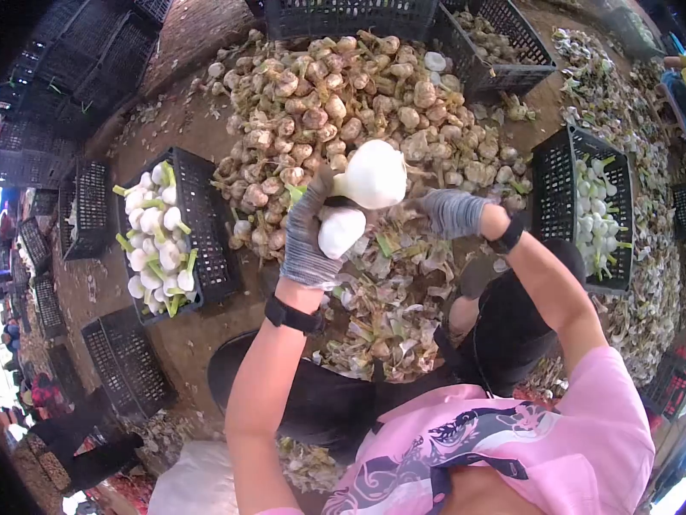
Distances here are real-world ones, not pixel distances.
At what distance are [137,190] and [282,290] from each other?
66.3cm

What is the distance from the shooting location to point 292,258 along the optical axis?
273 millimetres

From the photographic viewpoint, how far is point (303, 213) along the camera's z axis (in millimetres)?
261

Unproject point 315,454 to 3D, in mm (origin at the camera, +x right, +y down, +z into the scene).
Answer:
(-104, 661, 702)

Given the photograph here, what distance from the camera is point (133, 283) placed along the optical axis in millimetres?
590

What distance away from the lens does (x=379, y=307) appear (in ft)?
2.346

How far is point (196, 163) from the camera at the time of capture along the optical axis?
676 millimetres

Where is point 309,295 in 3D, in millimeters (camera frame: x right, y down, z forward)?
(-37, 42, 292)

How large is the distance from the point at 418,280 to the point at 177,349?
935 millimetres

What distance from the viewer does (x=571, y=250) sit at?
0.465m

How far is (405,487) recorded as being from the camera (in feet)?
0.556

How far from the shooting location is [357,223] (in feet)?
0.874

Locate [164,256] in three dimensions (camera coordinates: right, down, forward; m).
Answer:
(-0.445, -0.005, 0.544)

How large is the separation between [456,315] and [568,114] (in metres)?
0.887

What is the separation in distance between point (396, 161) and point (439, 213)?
13.1 cm

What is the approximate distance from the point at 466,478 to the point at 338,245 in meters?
0.287

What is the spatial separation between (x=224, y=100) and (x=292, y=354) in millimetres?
929

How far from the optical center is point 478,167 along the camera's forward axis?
0.604 m
